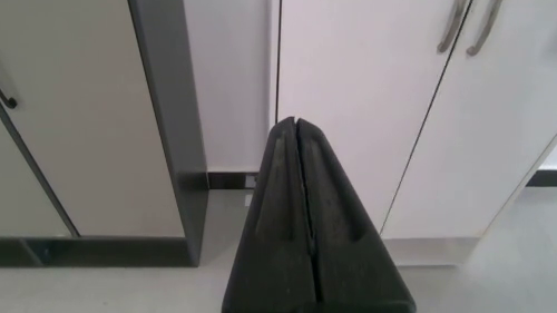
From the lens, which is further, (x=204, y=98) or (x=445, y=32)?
(x=204, y=98)

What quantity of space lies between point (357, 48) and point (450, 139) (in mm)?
275

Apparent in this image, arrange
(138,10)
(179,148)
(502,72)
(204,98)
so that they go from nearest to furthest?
(138,10) → (502,72) → (179,148) → (204,98)

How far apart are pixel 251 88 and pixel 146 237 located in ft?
1.432

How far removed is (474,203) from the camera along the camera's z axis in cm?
81.5

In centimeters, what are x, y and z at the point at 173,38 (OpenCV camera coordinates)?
(-19.4, -21.6, 66.1)

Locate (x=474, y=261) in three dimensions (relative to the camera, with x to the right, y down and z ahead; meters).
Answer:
(0.531, 0.285, 1.028)

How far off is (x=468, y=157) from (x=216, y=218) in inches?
27.05

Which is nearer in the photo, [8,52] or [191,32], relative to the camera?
[8,52]

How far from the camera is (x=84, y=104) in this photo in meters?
0.567

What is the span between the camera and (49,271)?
95.4 centimetres

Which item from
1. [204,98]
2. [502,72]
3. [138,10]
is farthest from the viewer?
[204,98]

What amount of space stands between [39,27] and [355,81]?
0.452 metres

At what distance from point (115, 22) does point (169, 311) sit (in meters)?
0.705

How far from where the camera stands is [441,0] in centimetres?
48.3

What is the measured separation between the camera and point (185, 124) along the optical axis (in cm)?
78.1

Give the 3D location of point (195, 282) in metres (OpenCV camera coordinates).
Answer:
(-0.217, 0.326, 0.955)

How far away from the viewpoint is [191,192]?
86.2cm

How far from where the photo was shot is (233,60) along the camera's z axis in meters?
0.859

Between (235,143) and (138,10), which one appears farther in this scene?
(235,143)

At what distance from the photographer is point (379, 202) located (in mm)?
802

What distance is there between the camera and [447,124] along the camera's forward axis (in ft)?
2.110

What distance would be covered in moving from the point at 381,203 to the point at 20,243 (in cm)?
85.7
